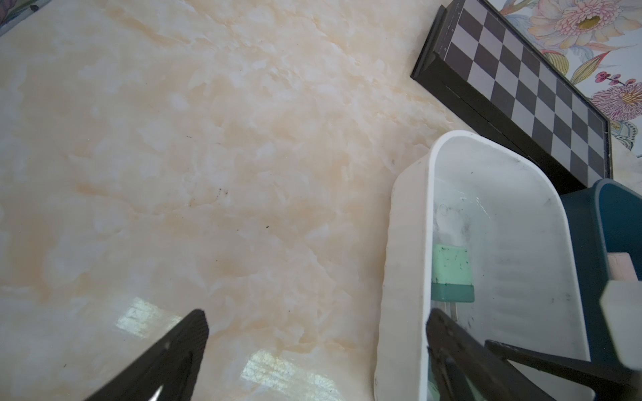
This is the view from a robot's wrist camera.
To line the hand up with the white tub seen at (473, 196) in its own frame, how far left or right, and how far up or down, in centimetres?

Right: 17.3 centimetres, down: 2.6 centimetres.

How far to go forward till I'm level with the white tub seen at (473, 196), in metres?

0.160 metres.

